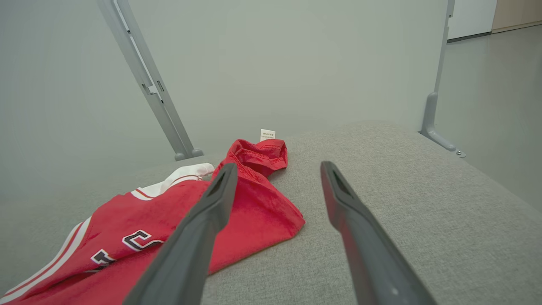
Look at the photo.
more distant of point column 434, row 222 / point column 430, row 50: point column 430, row 50
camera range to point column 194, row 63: 0.662 meters
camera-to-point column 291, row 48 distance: 0.670 meters
